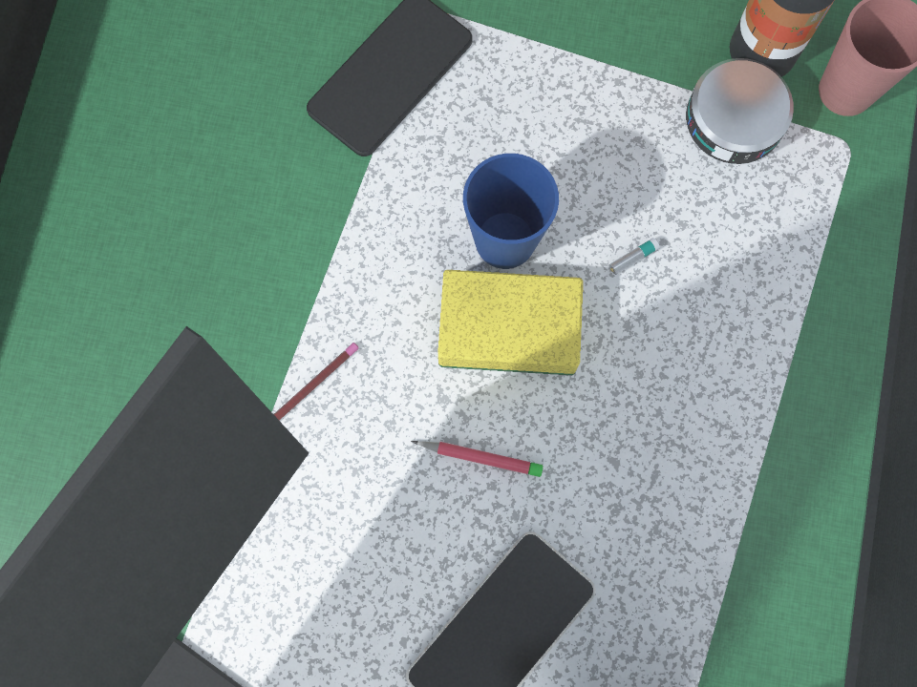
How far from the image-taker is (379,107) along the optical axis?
985 mm

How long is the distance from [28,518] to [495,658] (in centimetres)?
38.6

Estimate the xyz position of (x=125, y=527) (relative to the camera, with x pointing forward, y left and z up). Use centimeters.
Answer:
(51.9, 15.0, -8.3)

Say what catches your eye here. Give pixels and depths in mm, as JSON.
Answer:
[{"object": "can", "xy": [739, 111], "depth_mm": 956}, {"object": "pencil", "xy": [316, 381], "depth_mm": 932}]

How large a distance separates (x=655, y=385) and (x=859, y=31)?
0.338 metres

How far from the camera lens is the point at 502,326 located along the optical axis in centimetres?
91.0

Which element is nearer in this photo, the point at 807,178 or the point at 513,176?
the point at 513,176

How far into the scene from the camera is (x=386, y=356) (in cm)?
94.4

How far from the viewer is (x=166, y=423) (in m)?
0.483

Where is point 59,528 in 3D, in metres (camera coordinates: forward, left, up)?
(0.444, 0.154, -0.071)

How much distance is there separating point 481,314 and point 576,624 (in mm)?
254

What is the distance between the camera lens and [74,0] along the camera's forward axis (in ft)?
3.338

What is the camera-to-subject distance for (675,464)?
0.924m

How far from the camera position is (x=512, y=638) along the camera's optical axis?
88.5cm

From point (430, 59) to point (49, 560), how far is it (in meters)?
0.649

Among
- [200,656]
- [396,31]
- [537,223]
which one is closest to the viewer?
[200,656]

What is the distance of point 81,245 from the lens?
3.168 ft

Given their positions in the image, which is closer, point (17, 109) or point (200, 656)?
point (200, 656)
